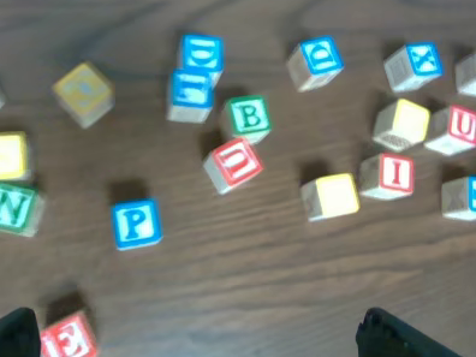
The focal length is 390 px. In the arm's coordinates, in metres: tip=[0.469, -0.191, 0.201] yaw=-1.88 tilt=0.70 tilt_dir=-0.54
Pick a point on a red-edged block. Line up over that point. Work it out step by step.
Red-edged block: at (70, 350)
Going straight down, the gripper lands at: (141, 297)
Error right in the image ≈ -0.045 m
Error up in the image ≈ -0.032 m
Image right, in the arm's axes = (cos(yaw), sin(yaw)) = (cos(-1.88), sin(-1.88)) = (-0.304, -0.953)
Image up, in the arm's axes = (-sin(yaw), cos(yaw)) = (0.953, -0.304)
Move = error right × image right + error up × image up = -0.045 × (-0.304, -0.953) + (-0.032) × (0.953, -0.304) = (-0.017, 0.053) m
New position = tip + move = (0.469, -0.191) + (-0.017, 0.053) = (0.452, -0.138) m
Length of the move = √((-0.017)² + 0.053²) = 0.056 m
Lined up before moving (within 0.02 m)? 0.056 ≥ 0.02, so no
